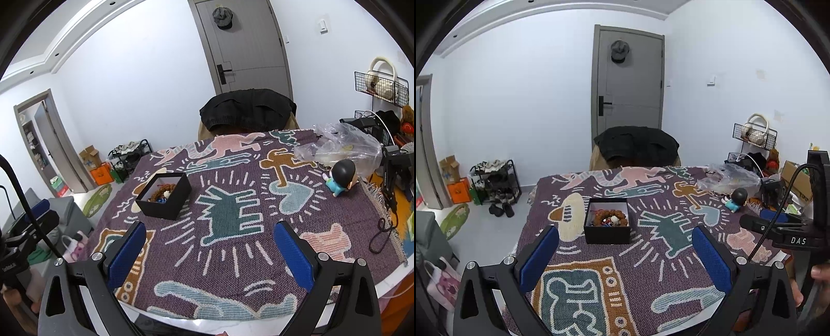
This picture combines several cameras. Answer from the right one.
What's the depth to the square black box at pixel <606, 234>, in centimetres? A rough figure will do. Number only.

35

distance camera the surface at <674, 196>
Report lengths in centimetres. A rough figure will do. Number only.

56

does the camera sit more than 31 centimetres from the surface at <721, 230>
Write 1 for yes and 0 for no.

1

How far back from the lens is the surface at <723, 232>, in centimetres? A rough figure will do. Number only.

38

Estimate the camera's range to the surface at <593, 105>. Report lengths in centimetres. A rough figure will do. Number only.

165

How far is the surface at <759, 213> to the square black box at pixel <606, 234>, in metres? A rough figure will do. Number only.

0.55

